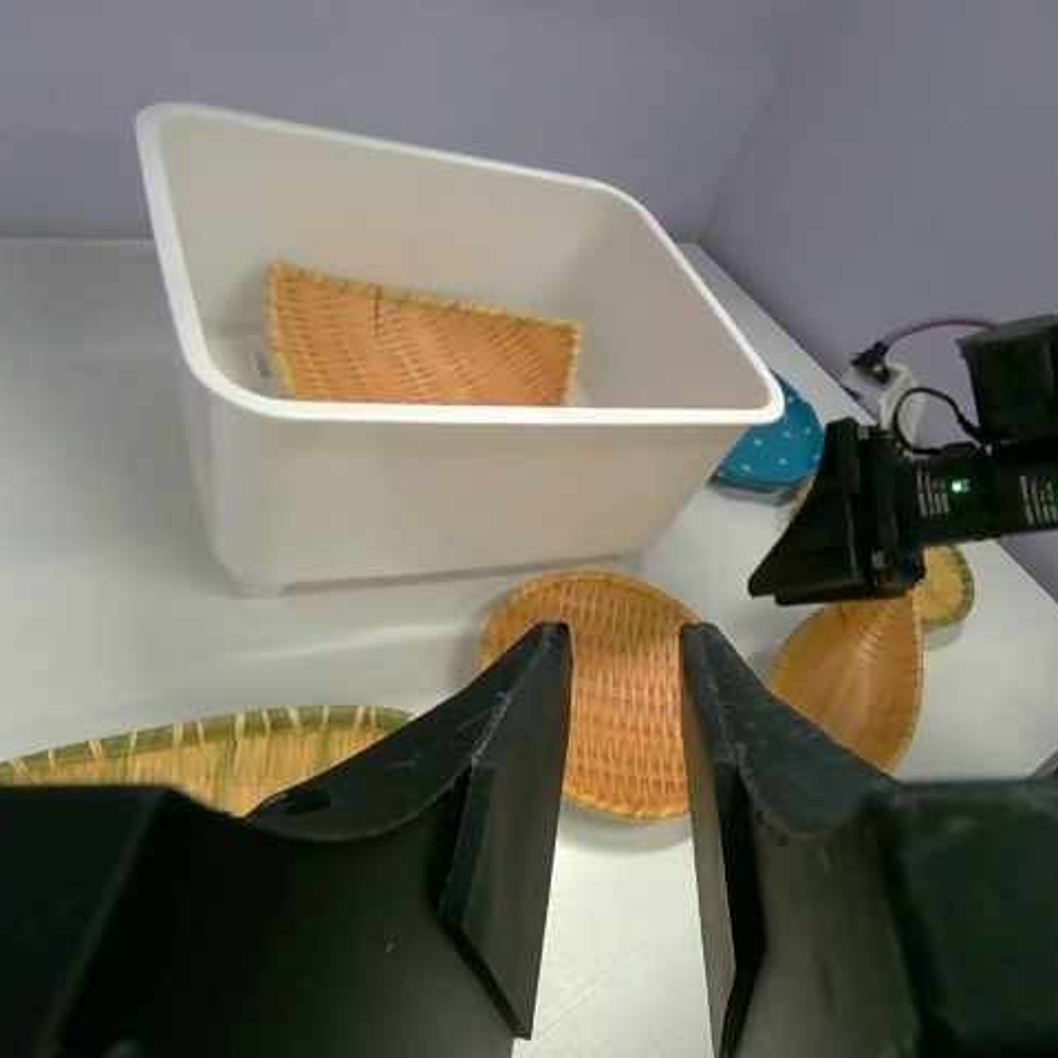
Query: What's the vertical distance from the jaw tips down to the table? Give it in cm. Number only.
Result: 31.8
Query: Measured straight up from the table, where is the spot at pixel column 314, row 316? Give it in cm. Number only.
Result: 5.9
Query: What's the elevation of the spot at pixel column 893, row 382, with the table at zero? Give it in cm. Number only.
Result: 19.9
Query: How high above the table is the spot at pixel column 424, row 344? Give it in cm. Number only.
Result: 4.4
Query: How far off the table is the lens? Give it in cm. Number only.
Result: 42.7
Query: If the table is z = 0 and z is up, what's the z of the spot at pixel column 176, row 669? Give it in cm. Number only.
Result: 0.0
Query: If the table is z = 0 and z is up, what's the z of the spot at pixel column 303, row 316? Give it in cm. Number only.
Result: 6.0
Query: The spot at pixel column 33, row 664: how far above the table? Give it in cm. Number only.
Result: 0.0
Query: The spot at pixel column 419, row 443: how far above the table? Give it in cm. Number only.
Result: 14.9
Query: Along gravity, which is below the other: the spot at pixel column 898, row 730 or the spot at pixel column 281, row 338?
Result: spot at pixel column 898, row 730
